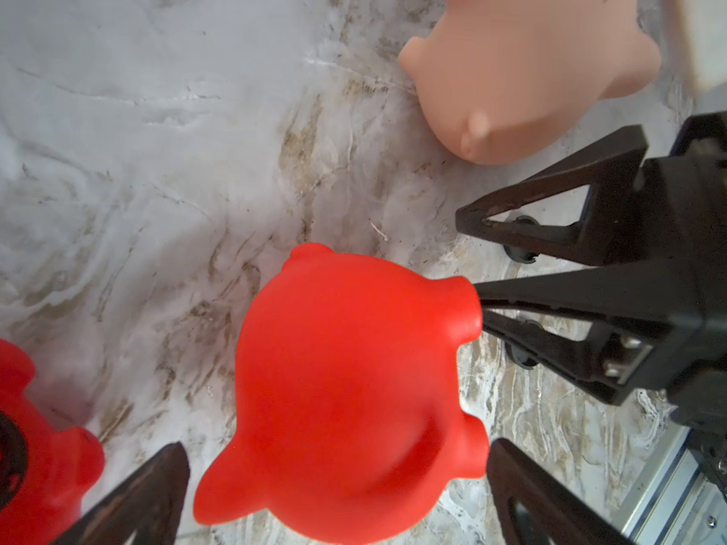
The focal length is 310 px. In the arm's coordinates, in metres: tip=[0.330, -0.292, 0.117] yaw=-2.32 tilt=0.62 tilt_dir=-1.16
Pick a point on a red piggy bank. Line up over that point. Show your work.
Red piggy bank: pixel (355, 439)
Spot straight below the gripper: (333, 447)
Error right in the picture ≈ 0.007 m
Error up in the picture ≈ 0.003 m
Picture right, in the arm's axes = (cos(yaw), sin(yaw)) = (cos(-2.32), sin(-2.32)) = (-0.681, -0.732)
Picture up, in the arm's axes = (-sin(yaw), cos(yaw)) = (0.732, -0.681)
Move = error right × picture right + error up × picture up = 0.007 × (-0.681, -0.732) + 0.003 × (0.732, -0.681) = (-0.003, -0.007) m
Target = tip + move = (0.330, -0.292) + (-0.003, -0.007) = (0.327, -0.299) m
Length of the move = √((-0.003)² + (-0.007)²) = 0.008 m
Already lined up (within 0.02 m)? 0.008 < 0.02, so yes
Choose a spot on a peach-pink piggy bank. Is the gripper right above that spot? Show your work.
Peach-pink piggy bank: pixel (512, 66)
Spot straight below the gripper: (333, 447)
Error right in the picture ≈ 0.093 m
Error up in the picture ≈ 0.154 m
Picture right, in the arm's axes = (cos(yaw), sin(yaw)) = (cos(-2.32), sin(-2.32)) = (-0.681, -0.732)
Picture up, in the arm's axes = (-sin(yaw), cos(yaw)) = (0.732, -0.681)
Move = error right × picture right + error up × picture up = 0.093 × (-0.681, -0.732) + 0.154 × (0.732, -0.681) = (0.049, -0.173) m
Target = tip + move = (0.330, -0.292) + (0.049, -0.173) = (0.379, -0.465) m
Length of the move = √(0.049² + (-0.173)²) = 0.180 m
Lined up (within 0.02 m)? 0.180 ≥ 0.02, so no
